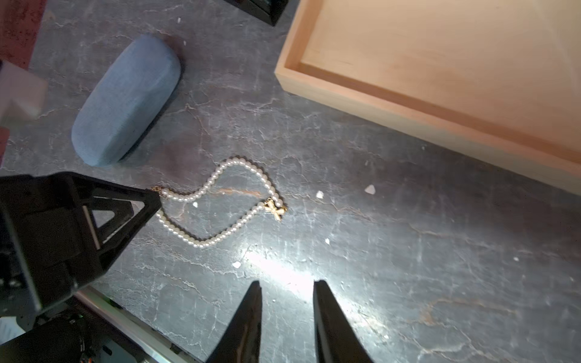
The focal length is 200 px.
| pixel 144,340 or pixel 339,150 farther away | pixel 144,340 |
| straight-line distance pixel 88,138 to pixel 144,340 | 231 mm |
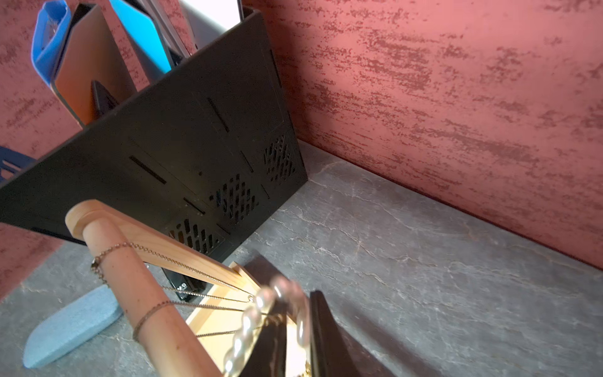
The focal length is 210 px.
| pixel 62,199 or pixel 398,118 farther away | pixel 398,118 |
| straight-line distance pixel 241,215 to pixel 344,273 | 181 mm |
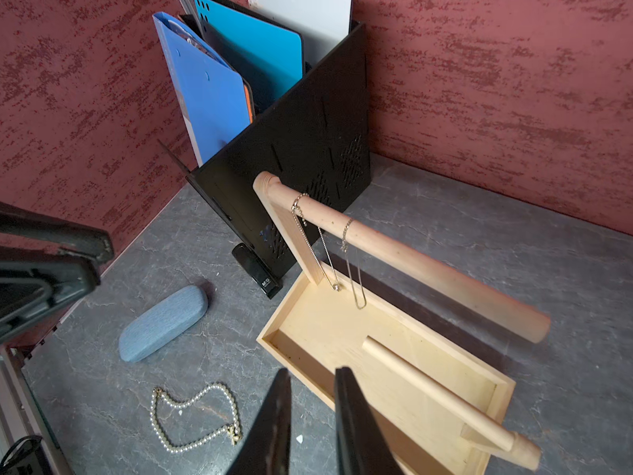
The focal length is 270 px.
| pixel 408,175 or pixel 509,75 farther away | pixel 408,175 |
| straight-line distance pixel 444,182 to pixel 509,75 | 190 mm |
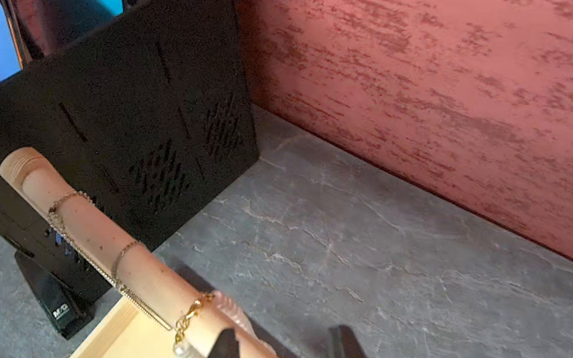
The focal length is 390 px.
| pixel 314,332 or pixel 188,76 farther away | pixel 314,332 |
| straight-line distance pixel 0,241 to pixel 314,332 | 393 mm |
